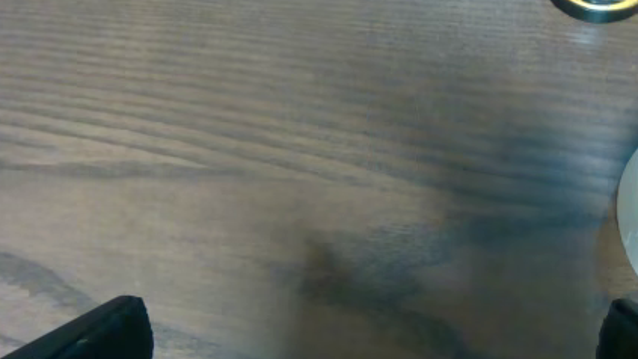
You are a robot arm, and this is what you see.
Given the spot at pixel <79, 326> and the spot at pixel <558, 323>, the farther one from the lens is the spot at pixel <558, 323>.
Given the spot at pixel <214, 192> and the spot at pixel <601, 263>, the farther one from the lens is the spot at pixel <214, 192>.
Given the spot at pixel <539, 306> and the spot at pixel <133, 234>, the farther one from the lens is the spot at pixel <133, 234>.
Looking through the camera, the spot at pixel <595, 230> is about seventeen centimetres away.
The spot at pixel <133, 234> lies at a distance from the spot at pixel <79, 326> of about thirteen centimetres.
